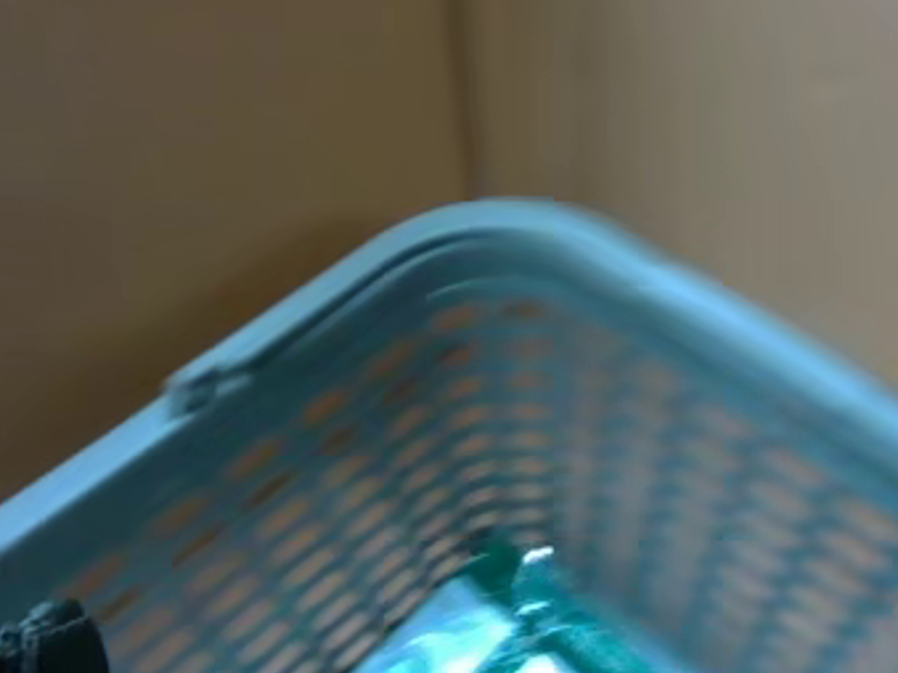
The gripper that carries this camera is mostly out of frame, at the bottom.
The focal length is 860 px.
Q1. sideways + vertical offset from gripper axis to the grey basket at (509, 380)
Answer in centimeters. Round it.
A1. 2 cm left, then 13 cm down

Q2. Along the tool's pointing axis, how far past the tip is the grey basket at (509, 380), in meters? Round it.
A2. 0.30 m

